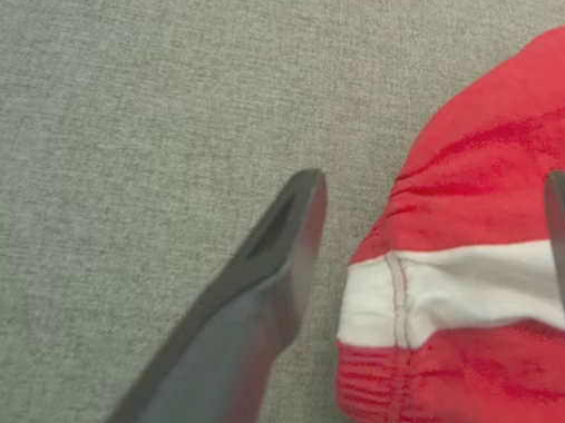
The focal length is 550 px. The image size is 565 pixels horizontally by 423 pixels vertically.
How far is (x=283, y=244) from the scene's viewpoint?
0.09m

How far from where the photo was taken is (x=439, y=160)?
0.14 metres

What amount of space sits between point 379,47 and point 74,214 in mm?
119

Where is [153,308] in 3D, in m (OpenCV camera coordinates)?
(-0.032, 0.025, 0.156)

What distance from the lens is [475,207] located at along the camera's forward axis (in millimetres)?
128

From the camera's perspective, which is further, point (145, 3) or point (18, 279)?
point (145, 3)

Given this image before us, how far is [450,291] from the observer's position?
12.3cm

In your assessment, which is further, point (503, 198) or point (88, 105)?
point (88, 105)

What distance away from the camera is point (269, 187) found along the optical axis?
0.566 ft

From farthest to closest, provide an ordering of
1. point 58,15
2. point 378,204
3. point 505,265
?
point 58,15 > point 378,204 > point 505,265

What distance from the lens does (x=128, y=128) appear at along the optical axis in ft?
0.58

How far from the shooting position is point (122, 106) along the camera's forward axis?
0.18m

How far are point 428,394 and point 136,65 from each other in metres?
0.14

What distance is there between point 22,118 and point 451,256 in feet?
0.43

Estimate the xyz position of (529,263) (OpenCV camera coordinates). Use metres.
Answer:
(0.057, 0.013, 0.119)

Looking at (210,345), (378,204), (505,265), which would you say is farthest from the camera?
(378,204)

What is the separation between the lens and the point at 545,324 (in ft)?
0.41

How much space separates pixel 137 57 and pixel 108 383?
0.10 meters

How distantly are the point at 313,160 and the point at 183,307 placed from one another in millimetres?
58

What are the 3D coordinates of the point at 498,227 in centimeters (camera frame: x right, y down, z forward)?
(5.1, 0.4, 12.4)

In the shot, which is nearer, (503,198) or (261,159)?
(503,198)

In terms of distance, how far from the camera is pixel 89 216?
0.17 m

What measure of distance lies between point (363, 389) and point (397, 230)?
37mm
